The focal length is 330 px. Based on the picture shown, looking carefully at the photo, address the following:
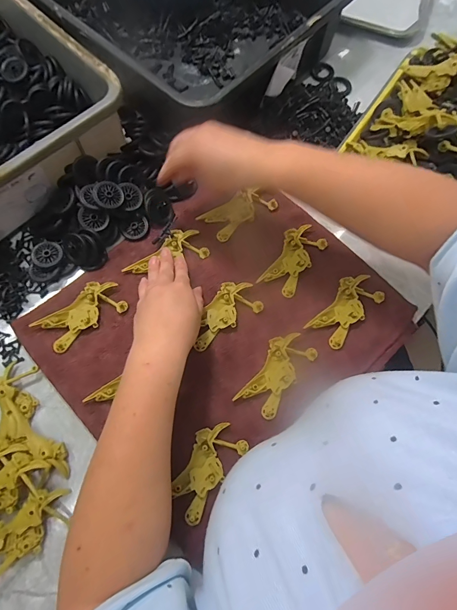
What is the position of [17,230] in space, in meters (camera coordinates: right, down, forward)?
(-0.289, -0.102, 0.459)

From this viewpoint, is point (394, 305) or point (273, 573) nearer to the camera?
point (273, 573)

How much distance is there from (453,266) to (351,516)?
0.223 metres

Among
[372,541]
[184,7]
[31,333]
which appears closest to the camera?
[372,541]

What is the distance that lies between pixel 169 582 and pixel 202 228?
1.236 ft

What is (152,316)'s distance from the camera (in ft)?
1.101

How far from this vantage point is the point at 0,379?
381 mm

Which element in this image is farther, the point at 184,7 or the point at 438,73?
the point at 184,7

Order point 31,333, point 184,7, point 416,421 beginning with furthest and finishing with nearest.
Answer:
point 184,7, point 31,333, point 416,421

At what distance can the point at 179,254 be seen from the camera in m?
0.436

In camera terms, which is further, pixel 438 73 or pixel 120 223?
pixel 438 73

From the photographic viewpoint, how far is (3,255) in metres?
0.440

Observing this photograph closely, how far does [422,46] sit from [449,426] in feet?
2.058

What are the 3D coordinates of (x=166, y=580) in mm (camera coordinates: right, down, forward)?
(-50, 218, 262)

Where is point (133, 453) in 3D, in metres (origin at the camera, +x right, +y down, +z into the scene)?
(-0.078, 0.121, 0.271)

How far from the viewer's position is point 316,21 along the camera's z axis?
0.462 m

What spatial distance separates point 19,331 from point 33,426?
114 mm

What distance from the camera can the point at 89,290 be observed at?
1.366ft

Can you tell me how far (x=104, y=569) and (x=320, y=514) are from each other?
0.166m

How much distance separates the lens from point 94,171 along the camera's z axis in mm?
432

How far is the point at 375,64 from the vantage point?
615mm

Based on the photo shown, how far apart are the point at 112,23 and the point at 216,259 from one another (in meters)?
0.441

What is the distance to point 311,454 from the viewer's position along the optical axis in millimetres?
271
